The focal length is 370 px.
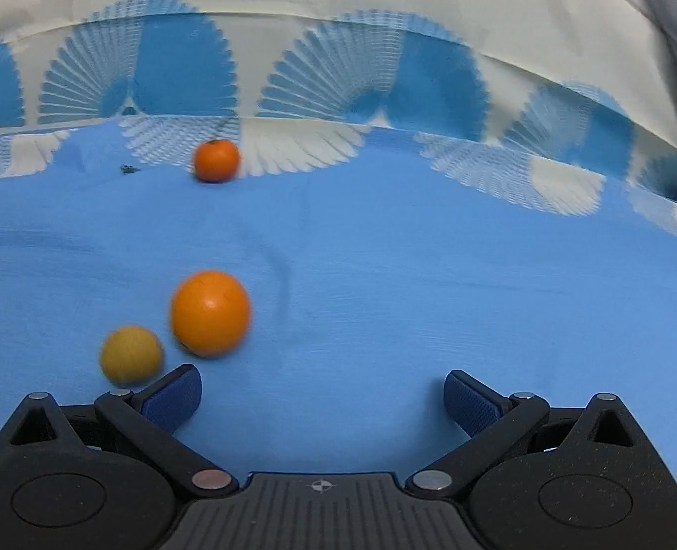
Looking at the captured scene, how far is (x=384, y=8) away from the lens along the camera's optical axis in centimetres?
34.0

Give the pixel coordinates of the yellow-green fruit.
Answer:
(132, 354)

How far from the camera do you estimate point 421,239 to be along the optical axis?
0.808 ft

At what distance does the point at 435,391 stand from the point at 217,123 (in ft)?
1.087

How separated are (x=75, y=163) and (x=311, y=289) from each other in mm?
275

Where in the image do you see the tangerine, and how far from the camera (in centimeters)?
(217, 160), 26.7 centimeters

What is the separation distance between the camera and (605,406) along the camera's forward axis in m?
0.075

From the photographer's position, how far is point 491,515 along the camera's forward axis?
0.045 metres

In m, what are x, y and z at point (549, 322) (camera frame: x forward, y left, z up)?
(0.197, -0.126, -0.027)

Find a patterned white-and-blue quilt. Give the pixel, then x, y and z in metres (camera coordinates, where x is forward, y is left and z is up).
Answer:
(327,74), at (0.372, 0.010, 0.221)

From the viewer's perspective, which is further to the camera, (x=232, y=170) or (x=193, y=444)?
(x=232, y=170)

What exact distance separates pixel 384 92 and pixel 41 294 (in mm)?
380

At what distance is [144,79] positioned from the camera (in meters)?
0.348

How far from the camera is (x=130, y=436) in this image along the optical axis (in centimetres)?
6.6

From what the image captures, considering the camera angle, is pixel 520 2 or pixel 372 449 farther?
pixel 520 2

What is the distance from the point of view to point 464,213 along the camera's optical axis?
283mm

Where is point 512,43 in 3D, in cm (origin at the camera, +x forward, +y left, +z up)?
(35.9, -21.6, 28.3)

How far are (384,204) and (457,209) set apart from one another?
0.062m

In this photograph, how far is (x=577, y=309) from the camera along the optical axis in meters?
0.209

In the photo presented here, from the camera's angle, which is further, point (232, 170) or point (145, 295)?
point (232, 170)
